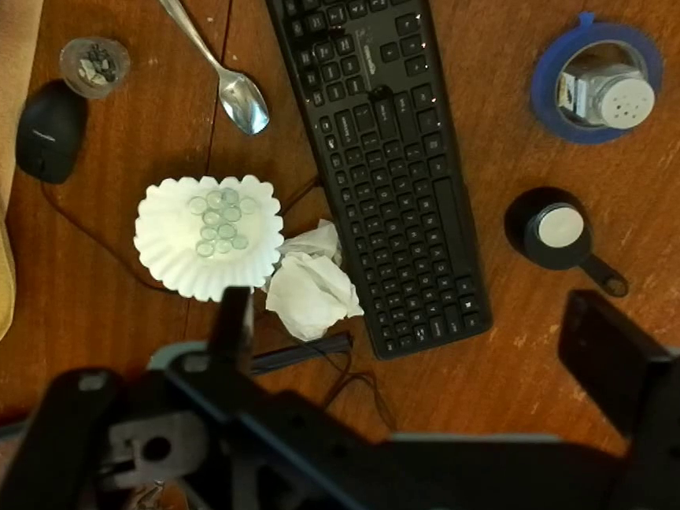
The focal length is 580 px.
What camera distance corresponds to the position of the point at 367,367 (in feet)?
2.338

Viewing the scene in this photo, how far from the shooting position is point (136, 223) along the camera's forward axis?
571 mm

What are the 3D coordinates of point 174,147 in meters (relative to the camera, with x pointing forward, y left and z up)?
(0.584, 0.172, 0.111)

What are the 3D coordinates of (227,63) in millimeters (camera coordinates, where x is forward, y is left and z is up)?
(548, 109, 185)

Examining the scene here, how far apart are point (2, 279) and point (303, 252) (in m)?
0.336

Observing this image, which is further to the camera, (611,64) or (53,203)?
(53,203)

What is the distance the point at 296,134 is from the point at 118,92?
18.2 centimetres

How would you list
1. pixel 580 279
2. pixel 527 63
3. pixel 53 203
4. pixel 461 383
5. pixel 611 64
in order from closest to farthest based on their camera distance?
1. pixel 611 64
2. pixel 527 63
3. pixel 53 203
4. pixel 580 279
5. pixel 461 383

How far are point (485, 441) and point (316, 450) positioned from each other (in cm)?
3.1

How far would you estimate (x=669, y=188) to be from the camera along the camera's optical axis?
2.022 ft

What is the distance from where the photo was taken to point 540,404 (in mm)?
742

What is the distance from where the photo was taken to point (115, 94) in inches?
21.94

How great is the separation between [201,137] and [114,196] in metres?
0.120

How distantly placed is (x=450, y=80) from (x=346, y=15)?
0.120 meters

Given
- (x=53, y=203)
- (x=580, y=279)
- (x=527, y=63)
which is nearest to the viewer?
(x=527, y=63)

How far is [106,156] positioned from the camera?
58.6 cm

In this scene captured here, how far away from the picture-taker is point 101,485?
0.094 m

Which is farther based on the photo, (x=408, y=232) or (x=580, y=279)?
(x=580, y=279)

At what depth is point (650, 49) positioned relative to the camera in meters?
0.531

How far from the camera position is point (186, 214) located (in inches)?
23.95

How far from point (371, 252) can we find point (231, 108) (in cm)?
20.6

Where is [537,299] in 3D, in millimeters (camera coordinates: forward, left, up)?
(673, -222, -50)

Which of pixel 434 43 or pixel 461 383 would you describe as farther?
pixel 461 383
